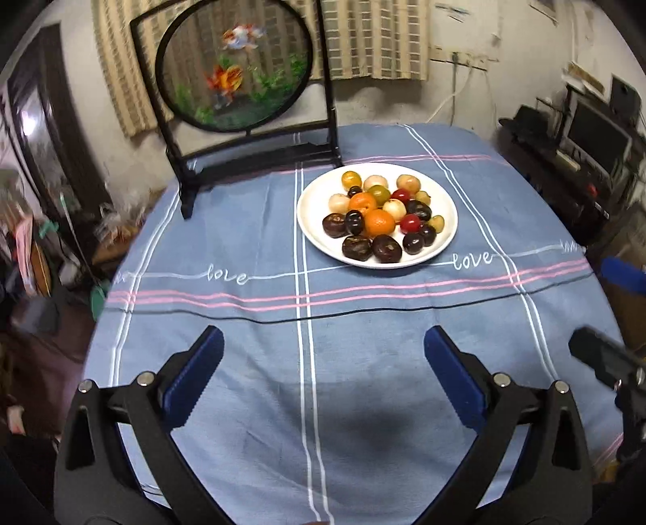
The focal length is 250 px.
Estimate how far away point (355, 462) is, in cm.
18.1
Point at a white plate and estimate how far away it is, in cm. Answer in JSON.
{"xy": [313, 208], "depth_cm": 41.0}
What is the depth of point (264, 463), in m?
0.18
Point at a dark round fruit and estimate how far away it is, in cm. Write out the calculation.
Pixel: (355, 246)
Endpoints: (342, 244), (371, 250)
Apparent size = √((371 − 342)² + (250 − 244)²) = 30 px
Actual size ≈ 3.9 cm
Distance = focal length × actual size ÷ apparent size = 250 × 3.9 ÷ 30 = 32.5 cm
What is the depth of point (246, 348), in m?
0.28
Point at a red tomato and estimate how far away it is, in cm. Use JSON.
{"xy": [409, 225], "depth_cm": 34.9}
